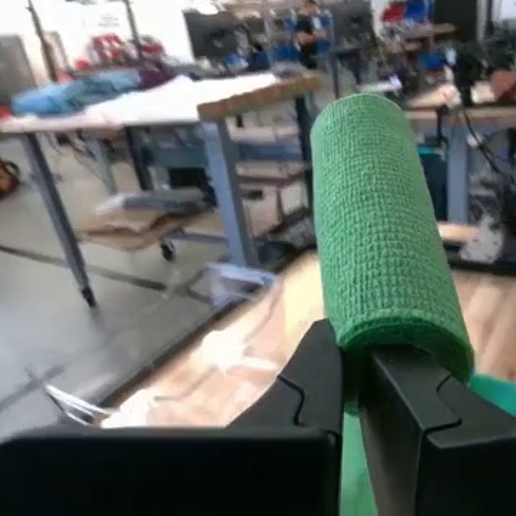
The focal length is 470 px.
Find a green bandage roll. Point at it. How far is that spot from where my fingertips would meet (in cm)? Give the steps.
Where the fingertips would meet: pixel (344, 343), depth: about 11.0 cm
Green bandage roll: pixel (392, 306), depth: about 9.4 cm
Forward = object depth - fingertip depth = 9.4 - 11.0 = -1.6 cm
Right of the fingertips: about 0.8 cm
Down from the fingertips: about -1.0 cm
Distance = sqrt(forward^2 + right^2 + down^2) = sqrt((-1.6)^2 + 0.8^2 + (-1.0)^2) = 2.0 cm
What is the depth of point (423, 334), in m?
0.092
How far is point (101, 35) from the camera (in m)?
4.015
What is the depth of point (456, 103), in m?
2.144
